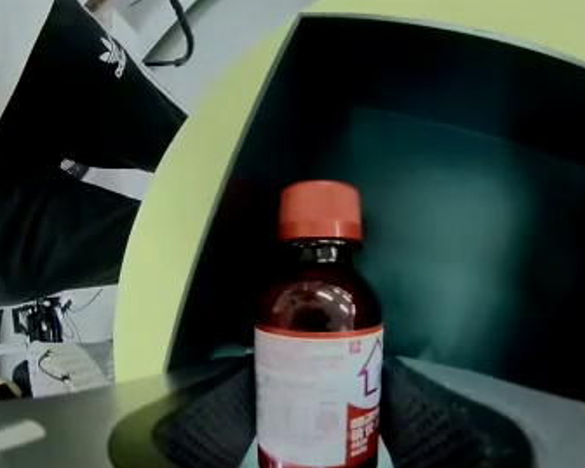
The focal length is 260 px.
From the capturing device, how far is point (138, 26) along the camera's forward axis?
1.091 meters

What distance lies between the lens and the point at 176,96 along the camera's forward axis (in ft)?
3.674

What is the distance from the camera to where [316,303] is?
81 mm

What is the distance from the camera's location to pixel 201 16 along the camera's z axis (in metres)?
1.152

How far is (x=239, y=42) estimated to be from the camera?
1.047 meters

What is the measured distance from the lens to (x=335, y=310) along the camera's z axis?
8.0 cm

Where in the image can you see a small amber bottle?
(317,348)

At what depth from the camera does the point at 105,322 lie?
112.8cm

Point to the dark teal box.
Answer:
[500, 192]

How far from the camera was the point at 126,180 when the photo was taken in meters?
1.160
